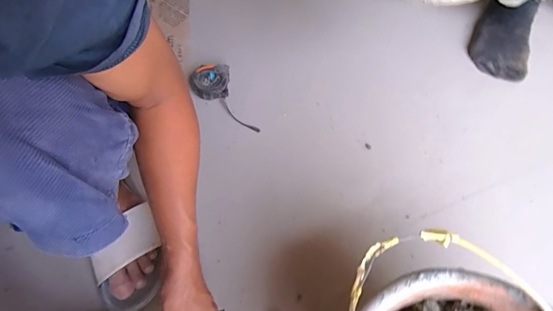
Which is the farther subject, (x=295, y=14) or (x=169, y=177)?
(x=295, y=14)

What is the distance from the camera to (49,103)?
218 millimetres

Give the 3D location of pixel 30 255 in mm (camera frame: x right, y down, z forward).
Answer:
(-402, 163, 563)

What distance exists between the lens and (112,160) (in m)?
0.288

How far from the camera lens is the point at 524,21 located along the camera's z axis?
2.220 feet

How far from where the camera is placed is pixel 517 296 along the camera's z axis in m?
0.339

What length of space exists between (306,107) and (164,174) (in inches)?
14.21

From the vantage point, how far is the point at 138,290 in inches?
20.17

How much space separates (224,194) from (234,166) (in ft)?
0.179

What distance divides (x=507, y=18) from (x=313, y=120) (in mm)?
445

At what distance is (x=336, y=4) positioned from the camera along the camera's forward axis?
3.373 feet

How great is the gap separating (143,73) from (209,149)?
1.080ft

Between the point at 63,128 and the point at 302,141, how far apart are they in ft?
1.521

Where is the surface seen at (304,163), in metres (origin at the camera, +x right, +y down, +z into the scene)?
(0.051, 0.014, 0.634)

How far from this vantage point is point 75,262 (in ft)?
1.794

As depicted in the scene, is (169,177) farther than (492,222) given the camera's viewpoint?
No

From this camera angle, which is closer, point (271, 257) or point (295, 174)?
point (271, 257)

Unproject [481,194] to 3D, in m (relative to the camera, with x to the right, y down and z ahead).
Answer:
(0.342, 0.066, 0.576)

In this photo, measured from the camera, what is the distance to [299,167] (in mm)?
632

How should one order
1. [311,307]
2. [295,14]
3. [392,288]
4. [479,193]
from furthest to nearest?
[295,14]
[479,193]
[311,307]
[392,288]

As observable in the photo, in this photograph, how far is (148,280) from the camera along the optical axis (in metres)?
0.524

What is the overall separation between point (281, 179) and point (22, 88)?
451 mm

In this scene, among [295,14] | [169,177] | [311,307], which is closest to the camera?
[169,177]
